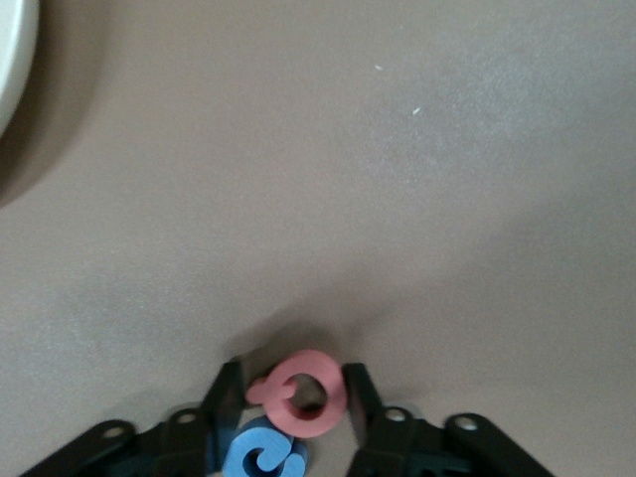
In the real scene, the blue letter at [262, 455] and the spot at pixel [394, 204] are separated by 11.2 centimetres, point to point.
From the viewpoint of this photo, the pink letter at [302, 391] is 15.6 centimetres away.
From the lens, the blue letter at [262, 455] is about 15.0 centimetres away.
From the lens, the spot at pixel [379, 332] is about 15.4 centimetres away.
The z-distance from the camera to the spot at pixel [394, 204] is 15.1 centimetres.
